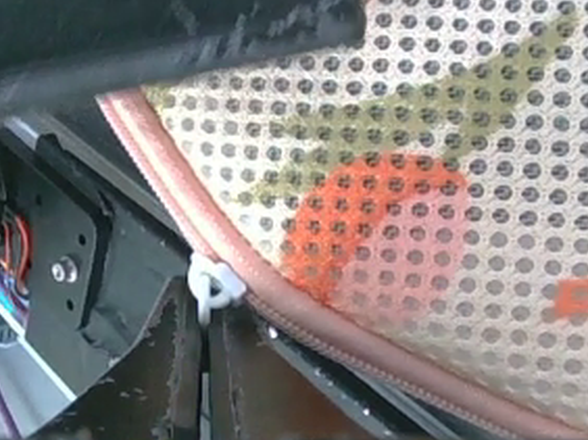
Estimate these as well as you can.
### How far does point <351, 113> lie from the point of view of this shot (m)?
Roughly 0.126 metres from the viewpoint.

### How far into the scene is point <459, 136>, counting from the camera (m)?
It's roughly 0.123 metres from the lens.

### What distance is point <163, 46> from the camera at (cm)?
Somewhere near 9.1 centimetres.

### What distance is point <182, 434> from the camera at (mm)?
Roughly 79 millimetres from the viewpoint.

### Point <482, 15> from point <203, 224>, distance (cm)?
Roughly 5.3 centimetres.

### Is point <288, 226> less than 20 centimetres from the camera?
Yes.

